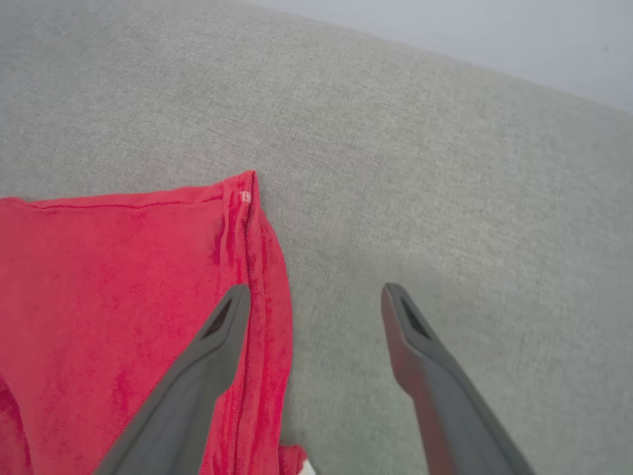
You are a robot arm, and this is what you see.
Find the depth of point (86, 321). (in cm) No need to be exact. ~19 cm
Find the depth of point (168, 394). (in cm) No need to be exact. ~7 cm
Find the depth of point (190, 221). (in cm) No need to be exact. ~21 cm
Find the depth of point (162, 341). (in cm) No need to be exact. ~19 cm
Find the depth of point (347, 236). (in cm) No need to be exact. ~22 cm
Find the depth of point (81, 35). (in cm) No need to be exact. ~28 cm
